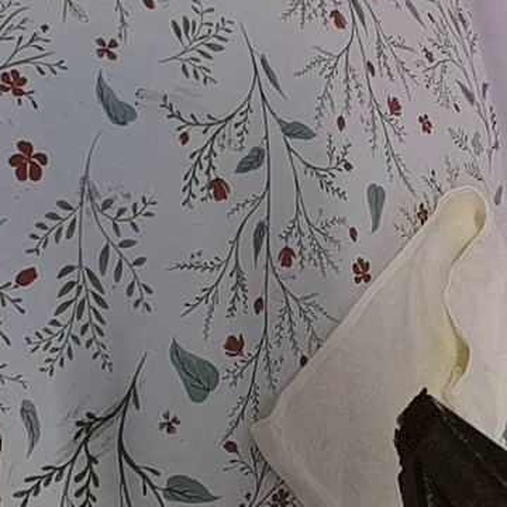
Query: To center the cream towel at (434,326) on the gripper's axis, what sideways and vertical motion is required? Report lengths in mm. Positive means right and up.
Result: 169, -128
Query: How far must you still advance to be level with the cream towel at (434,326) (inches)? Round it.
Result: 7
